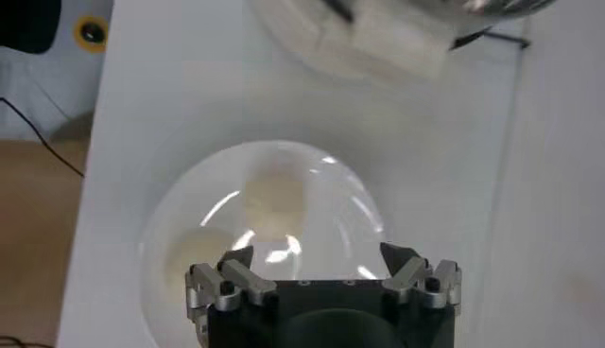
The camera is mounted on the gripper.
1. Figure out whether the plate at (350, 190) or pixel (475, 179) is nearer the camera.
The plate at (350, 190)
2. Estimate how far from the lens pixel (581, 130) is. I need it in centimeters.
About 43.0 centimeters
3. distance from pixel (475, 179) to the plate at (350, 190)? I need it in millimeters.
About 233 millimeters
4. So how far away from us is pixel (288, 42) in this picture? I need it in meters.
About 0.396 meters
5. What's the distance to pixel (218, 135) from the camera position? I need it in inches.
About 15.0 inches
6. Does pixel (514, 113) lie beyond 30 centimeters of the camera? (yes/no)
Yes
